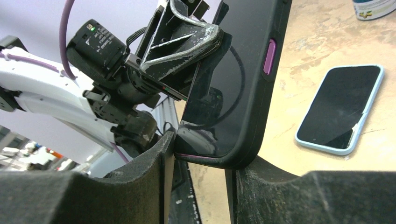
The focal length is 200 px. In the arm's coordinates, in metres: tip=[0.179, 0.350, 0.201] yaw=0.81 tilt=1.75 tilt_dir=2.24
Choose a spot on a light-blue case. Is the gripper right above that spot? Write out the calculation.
Light-blue case: pixel (338, 109)
Spot straight below the gripper: (199, 136)
Offset right in the image ≈ 0.113 m
Offset up in the image ≈ 0.120 m
Image right, in the arm's axes = (cos(yaw), sin(yaw)) = (cos(0.81), sin(0.81)) = (0.689, 0.724)
Image up, in the arm's axes = (-sin(yaw), cos(yaw)) = (-0.724, 0.689)
Move = offset right × image right + offset up × image up = 0.113 × (0.689, 0.724) + 0.120 × (-0.724, 0.689) = (-0.009, 0.164) m
Target = tip + move = (0.179, 0.350) + (-0.009, 0.164) = (0.170, 0.514) m
Length of the move = √((-0.009)² + 0.164²) = 0.164 m
Lined up (within 0.02 m)? 0.164 ≥ 0.02, so no
